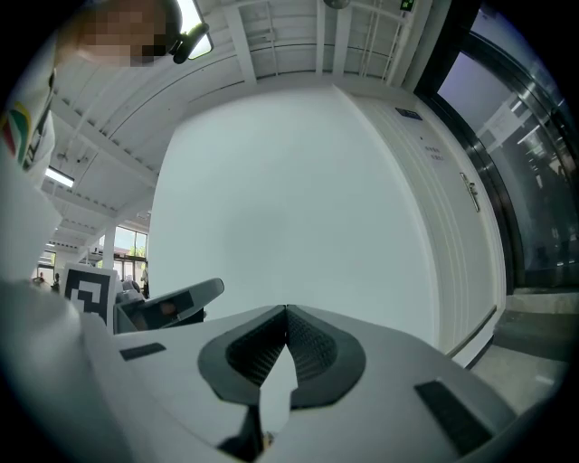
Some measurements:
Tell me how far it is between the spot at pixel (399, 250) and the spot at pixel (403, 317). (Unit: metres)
0.301 m

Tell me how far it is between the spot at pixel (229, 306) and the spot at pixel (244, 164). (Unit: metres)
0.695 m

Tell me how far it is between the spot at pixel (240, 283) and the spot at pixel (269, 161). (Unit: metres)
0.597 m

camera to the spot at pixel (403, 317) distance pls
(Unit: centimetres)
42.9 cm

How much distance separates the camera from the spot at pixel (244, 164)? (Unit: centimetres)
66.1 cm

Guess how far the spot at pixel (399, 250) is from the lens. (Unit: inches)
19.6 in

